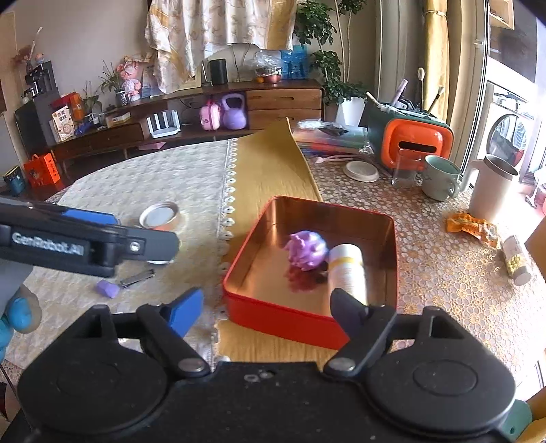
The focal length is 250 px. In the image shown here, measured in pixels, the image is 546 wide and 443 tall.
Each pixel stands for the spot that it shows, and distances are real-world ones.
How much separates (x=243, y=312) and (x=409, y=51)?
5.863 feet

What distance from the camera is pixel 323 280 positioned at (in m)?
0.34

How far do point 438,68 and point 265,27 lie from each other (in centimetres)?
120.2

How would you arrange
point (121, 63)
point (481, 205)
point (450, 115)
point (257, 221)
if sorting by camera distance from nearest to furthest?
point (257, 221), point (481, 205), point (450, 115), point (121, 63)

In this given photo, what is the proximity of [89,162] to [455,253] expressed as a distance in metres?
2.75

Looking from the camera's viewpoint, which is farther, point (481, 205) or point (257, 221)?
point (481, 205)

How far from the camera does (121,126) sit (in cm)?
168.0

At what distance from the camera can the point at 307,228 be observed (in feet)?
1.31

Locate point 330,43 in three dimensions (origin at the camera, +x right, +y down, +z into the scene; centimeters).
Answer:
(43.3, -132.7, 138.0)

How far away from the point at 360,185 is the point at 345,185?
0.117ft

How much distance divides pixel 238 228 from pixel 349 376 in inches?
15.13

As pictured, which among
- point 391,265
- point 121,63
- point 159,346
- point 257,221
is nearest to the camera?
point 159,346

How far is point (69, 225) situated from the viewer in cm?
8.5

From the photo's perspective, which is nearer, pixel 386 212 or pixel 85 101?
pixel 386 212

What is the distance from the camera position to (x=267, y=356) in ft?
0.85

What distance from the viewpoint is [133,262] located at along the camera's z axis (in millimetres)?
377

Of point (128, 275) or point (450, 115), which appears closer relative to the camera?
point (128, 275)

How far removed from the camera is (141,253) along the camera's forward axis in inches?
4.93

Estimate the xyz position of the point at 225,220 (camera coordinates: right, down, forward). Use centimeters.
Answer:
(-7.6, -2.1, 44.4)

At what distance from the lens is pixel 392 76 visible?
51.87 inches

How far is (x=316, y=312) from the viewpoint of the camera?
299 millimetres

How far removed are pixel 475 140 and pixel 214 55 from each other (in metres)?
2.00

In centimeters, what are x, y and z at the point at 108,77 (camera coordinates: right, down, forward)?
(-144.9, -141.5, 164.0)
